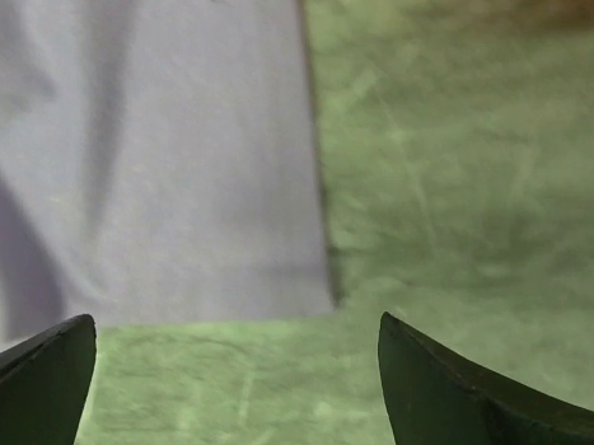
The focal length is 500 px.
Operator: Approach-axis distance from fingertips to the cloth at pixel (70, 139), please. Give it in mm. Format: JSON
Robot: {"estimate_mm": 89}
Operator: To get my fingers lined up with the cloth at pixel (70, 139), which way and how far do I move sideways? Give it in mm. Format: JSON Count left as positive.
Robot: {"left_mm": 70}
